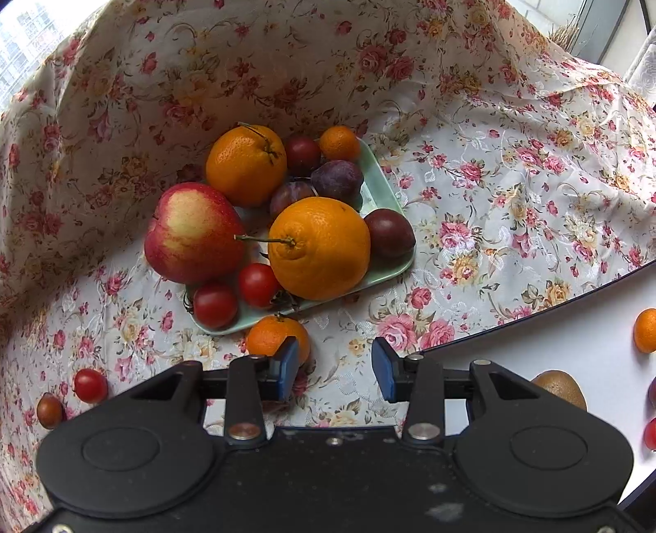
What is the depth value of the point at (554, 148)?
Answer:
0.258 metres
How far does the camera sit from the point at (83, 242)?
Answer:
0.242 metres
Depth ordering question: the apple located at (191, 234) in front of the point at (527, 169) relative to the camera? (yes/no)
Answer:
yes
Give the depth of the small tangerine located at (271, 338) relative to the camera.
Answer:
0.177 metres
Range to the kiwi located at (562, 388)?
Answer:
0.148 metres
